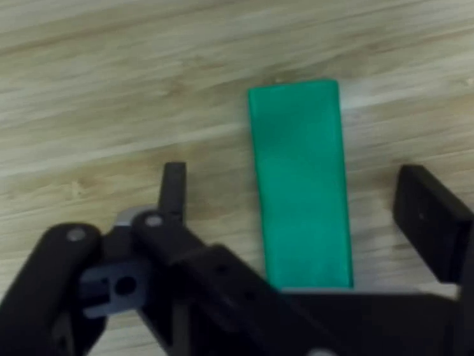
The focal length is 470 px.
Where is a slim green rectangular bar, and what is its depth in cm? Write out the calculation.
Position in the image: (302, 186)
Opposite edges: (257, 190), (346, 183)
Size in the image = √((346 − 257)² + (190 − 183)²) = 89 px
Real size ≈ 2.8 cm
Depth = focal length × real size ÷ size in the image = 470 × 2.8 ÷ 89 = 14.8 cm
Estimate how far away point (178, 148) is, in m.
0.17
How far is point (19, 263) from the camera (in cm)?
17.9
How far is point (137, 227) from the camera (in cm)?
11.7
